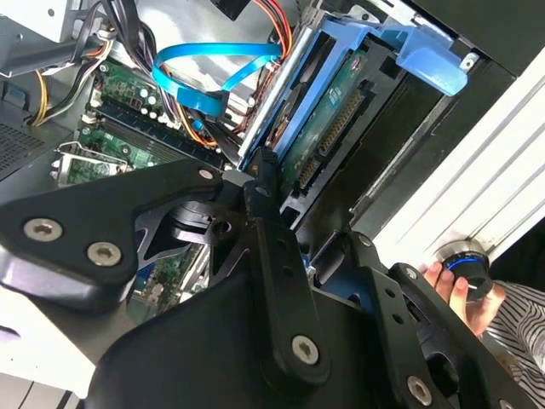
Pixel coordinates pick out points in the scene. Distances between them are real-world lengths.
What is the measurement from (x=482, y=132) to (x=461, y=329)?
342mm

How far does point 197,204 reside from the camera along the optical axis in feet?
0.346

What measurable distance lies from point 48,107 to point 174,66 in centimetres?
13.6

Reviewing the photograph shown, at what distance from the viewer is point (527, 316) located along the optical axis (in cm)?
67.3

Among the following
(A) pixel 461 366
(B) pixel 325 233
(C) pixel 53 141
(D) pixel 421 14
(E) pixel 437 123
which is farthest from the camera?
(C) pixel 53 141

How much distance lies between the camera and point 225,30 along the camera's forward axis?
12.57 inches

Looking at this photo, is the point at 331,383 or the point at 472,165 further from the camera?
the point at 472,165

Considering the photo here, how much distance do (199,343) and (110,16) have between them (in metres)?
0.247

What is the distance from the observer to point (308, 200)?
5.15 inches

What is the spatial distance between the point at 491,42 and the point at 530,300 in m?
0.708

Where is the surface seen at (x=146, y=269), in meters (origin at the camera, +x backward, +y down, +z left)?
(-0.439, 0.087, 0.162)

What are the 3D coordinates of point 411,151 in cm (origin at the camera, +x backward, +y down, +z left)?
(-19.7, -3.0, -8.2)

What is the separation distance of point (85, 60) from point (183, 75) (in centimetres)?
9.1

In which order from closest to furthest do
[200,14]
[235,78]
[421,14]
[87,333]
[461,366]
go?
1. [87,333]
2. [461,366]
3. [421,14]
4. [235,78]
5. [200,14]

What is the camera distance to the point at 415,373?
0.070 meters

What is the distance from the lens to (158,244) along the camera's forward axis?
0.101 m

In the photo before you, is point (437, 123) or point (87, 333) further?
point (437, 123)

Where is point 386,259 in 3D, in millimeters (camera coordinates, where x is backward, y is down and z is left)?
(-464, 78, -159)

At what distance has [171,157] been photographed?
0.360 metres

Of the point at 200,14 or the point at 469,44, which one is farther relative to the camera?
the point at 200,14

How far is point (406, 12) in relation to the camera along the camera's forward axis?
0.162 meters

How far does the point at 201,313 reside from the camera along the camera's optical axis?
69mm

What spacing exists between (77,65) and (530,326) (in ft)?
2.836
